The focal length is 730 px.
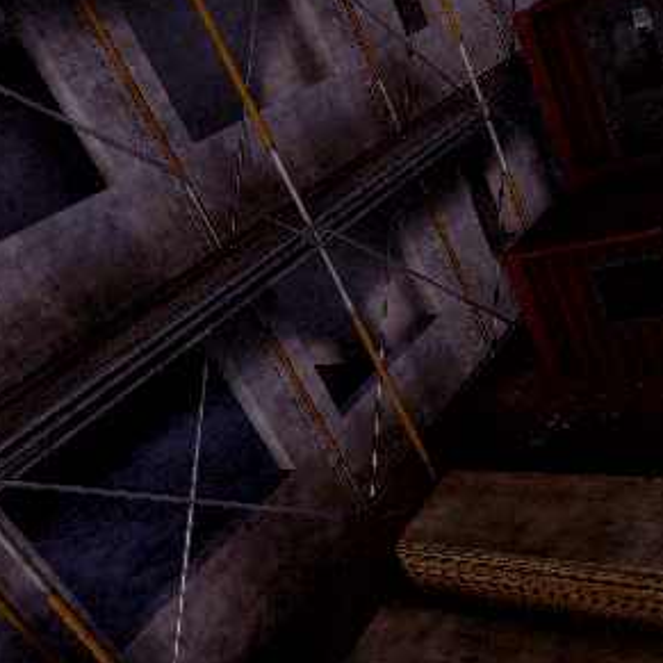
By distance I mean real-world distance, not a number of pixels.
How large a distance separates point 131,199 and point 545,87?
6.31m

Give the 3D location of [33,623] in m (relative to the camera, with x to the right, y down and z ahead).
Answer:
(-2.76, 2.77, 7.14)

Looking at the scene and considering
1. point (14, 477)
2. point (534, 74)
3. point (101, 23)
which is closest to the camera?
point (14, 477)

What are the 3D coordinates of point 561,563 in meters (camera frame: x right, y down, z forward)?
(2.10, 2.11, 6.26)

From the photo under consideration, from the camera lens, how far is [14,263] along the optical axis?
24.3 ft

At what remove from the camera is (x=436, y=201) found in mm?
12134

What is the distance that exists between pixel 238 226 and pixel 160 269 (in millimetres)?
1252

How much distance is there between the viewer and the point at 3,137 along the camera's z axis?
1568cm

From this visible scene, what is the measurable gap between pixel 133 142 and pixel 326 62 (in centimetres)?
364

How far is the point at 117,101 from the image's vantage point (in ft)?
27.3

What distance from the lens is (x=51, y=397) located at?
20.5ft

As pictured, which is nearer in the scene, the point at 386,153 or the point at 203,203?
the point at 203,203

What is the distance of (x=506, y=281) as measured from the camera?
13462mm

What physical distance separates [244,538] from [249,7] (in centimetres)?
788

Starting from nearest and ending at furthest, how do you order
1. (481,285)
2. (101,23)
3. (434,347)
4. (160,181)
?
(101,23)
(160,181)
(434,347)
(481,285)

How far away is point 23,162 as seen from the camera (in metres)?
15.9

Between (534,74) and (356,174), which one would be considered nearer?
(356,174)

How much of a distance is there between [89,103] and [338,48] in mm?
4125

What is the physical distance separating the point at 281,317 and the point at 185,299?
239cm

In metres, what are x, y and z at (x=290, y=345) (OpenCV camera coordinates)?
(-0.47, 0.20, 9.65)

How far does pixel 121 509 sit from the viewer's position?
44.3 ft

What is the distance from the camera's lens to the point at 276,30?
37.8 feet
